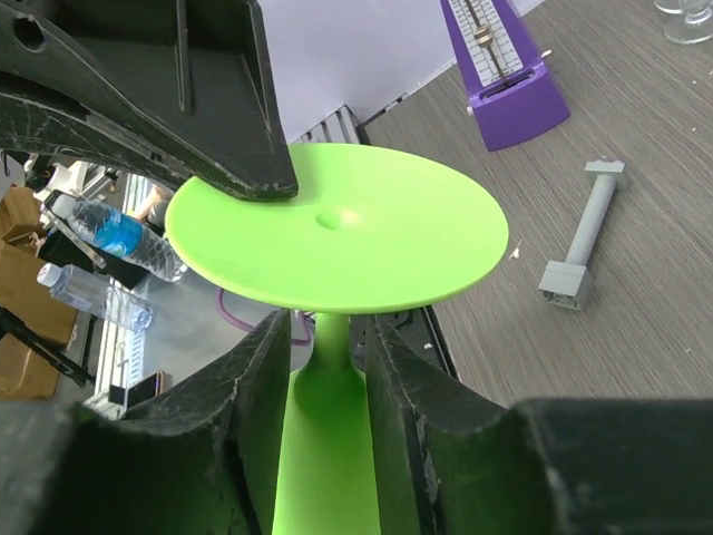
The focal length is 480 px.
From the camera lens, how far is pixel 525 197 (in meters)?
0.51

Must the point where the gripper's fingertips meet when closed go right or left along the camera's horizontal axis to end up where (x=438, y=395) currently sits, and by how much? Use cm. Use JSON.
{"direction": "right", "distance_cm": 2.4}

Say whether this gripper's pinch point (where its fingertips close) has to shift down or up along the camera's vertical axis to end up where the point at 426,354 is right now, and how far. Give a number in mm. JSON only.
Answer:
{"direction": "down", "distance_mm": 72}

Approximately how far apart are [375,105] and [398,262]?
2.418 feet

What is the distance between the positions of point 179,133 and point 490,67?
45.1cm

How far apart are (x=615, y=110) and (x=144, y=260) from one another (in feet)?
2.20

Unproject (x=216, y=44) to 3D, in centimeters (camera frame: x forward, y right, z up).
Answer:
(15.3, -4.5, 7.2)

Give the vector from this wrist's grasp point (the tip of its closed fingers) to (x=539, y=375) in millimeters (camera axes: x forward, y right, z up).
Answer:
(275, 169, -76)

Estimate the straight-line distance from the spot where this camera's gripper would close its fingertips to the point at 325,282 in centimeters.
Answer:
6.0

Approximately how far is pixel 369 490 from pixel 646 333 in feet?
1.18

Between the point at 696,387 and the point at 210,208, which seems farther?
the point at 696,387

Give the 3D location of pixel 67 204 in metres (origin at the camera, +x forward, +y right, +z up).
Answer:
(0.671, -0.417, 0.091)

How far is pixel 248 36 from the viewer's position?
5.89 inches

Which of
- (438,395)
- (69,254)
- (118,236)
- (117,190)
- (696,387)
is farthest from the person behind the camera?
(69,254)

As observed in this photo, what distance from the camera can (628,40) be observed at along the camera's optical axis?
53.2cm

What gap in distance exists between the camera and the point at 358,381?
0.427ft

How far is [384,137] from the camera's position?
68.7 centimetres

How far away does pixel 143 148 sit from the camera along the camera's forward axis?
13.0 cm

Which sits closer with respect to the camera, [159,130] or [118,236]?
[159,130]

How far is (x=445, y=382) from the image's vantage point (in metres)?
0.09

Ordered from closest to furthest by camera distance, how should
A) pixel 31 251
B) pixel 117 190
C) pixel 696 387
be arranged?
pixel 696 387, pixel 117 190, pixel 31 251

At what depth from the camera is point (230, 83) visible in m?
0.14

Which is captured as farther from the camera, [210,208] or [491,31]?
[491,31]

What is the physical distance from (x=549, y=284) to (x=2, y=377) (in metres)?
2.76

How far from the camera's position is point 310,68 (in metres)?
0.72

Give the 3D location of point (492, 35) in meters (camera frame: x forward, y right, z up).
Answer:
(0.467, 0.130, 0.223)

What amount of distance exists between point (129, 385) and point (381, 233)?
0.77 m
